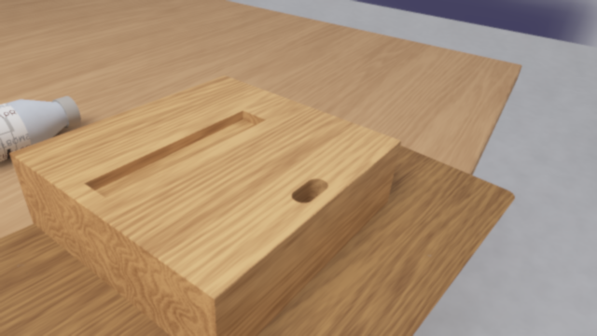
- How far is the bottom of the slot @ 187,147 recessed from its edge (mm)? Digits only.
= 9
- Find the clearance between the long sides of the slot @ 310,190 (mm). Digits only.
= 15
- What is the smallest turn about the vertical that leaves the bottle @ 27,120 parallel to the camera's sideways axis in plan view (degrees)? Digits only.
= 53
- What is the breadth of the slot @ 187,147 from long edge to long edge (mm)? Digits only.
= 27
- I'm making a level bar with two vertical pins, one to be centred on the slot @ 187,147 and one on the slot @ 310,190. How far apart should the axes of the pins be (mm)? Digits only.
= 103
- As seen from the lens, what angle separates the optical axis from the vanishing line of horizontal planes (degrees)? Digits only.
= 33
